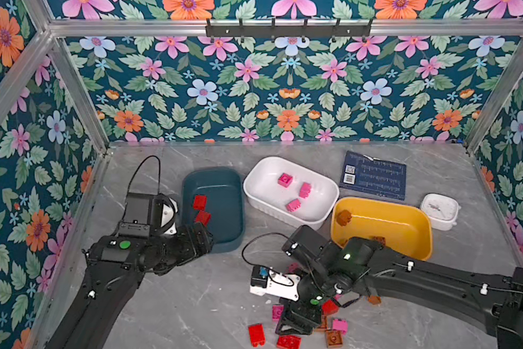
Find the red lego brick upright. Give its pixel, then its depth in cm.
(256, 332), 85.4 cm
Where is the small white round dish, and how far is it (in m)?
(442, 211), 1.024 m
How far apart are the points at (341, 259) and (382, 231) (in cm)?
46.3
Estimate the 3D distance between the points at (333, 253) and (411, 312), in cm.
37.4
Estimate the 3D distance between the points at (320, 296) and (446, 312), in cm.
22.4
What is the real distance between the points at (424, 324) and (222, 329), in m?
0.454
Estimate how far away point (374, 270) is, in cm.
56.2
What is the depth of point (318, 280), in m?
0.668
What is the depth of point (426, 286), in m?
0.512
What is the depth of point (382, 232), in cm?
102.2
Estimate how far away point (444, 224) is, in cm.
100.1
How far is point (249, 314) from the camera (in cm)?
88.9
